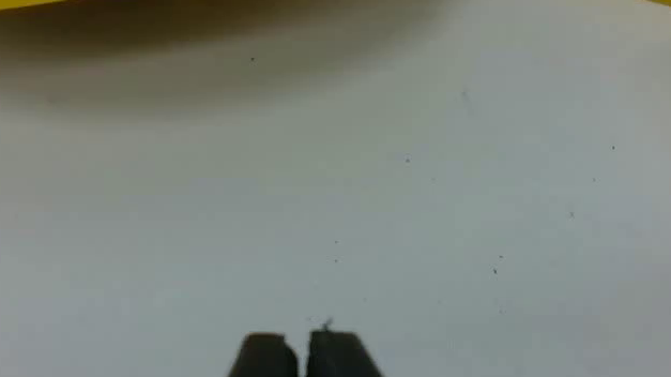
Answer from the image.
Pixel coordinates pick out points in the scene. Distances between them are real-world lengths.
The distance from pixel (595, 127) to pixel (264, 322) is 14.4 cm.
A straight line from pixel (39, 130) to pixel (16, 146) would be 1.1 cm long.
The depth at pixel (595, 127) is 35.4 cm.
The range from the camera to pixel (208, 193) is 34.0 cm.
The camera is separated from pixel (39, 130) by 37.0 cm.
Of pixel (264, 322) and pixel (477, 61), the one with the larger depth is pixel (477, 61).
